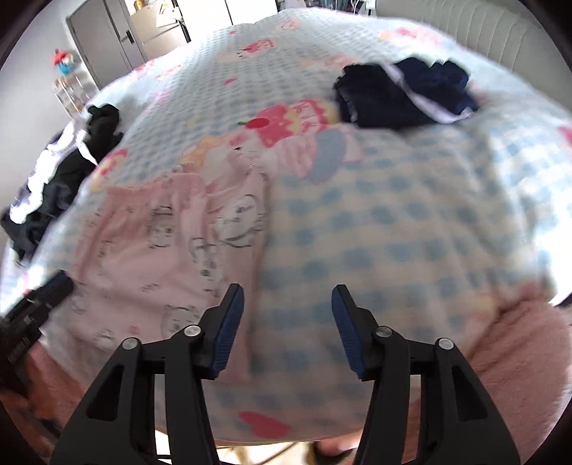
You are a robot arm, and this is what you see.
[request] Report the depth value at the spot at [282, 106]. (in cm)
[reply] around 29.7 centimetres
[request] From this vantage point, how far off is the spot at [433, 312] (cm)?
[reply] around 11.5 centimetres
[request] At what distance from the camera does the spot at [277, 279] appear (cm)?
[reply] around 15.2 centimetres
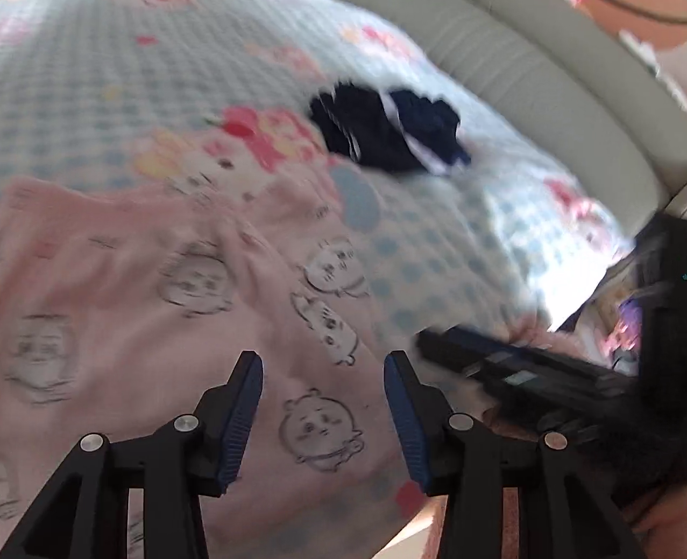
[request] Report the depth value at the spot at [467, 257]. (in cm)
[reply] around 31.7 centimetres
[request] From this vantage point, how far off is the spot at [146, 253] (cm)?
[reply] around 14.9 centimetres
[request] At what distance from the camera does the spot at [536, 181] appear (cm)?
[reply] around 46.4 centimetres
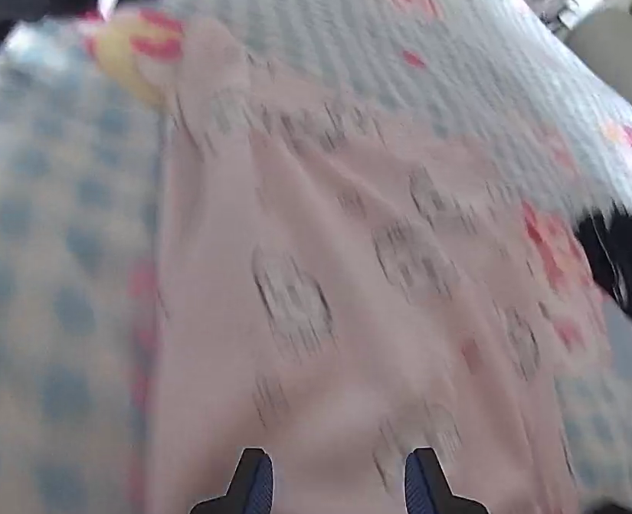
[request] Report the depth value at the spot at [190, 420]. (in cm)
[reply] around 14.0 centimetres
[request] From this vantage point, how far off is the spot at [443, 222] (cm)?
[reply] around 26.7 centimetres
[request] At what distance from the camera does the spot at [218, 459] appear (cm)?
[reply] around 13.4 centimetres
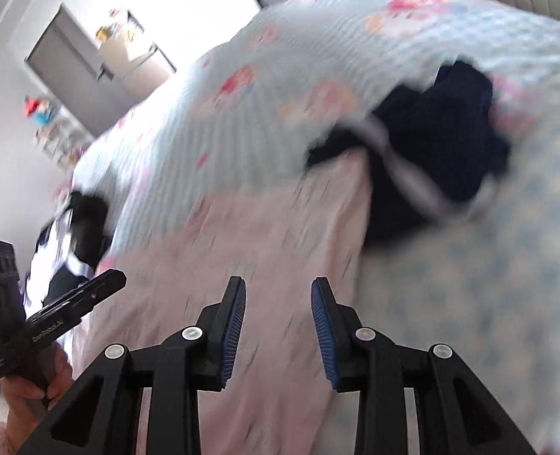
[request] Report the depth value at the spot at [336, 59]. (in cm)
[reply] around 47.2 centimetres
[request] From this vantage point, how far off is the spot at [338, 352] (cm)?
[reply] around 7.4 centimetres
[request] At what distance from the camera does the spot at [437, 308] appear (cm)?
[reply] around 17.2 centimetres
